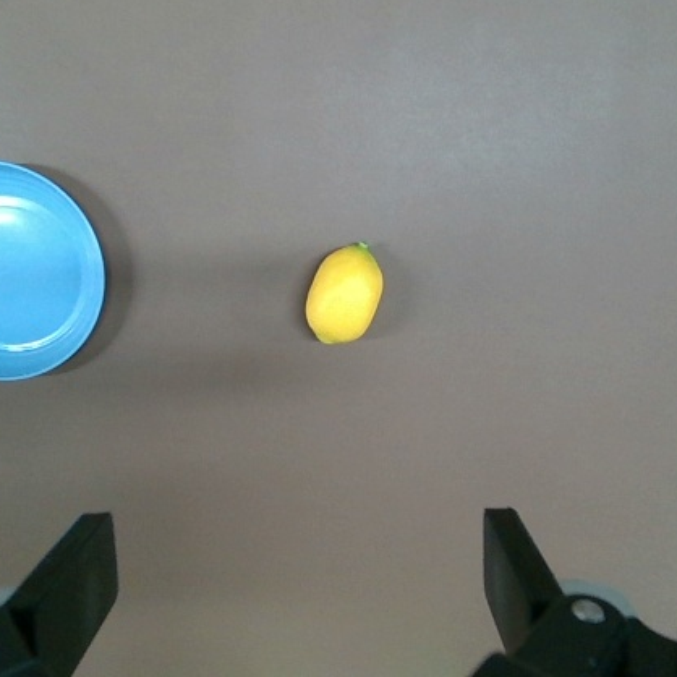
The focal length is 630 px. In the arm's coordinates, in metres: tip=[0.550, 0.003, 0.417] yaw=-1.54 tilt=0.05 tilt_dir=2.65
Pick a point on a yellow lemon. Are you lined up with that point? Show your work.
Yellow lemon: pixel (344, 297)
Where the gripper would land: (336, 292)
Error right in the image ≈ 0.007 m
Error up in the image ≈ -0.004 m
Image right, in the arm's axes = (cos(yaw), sin(yaw)) = (cos(-1.54), sin(-1.54)) = (0.031, -1.000)
Image up, in the arm's axes = (-sin(yaw), cos(yaw)) = (1.000, 0.031)
Move = error right × image right + error up × image up = 0.007 × (0.031, -1.000) + (-0.004) × (1.000, 0.031) = (-0.004, -0.007) m
New position = tip + move = (0.550, 0.003) + (-0.004, -0.007) = (0.546, -0.004) m
Distance to move = √((-0.004)² + (-0.007)²) = 0.008 m
Lined up (within 0.02 m)? 0.008 < 0.02, so yes
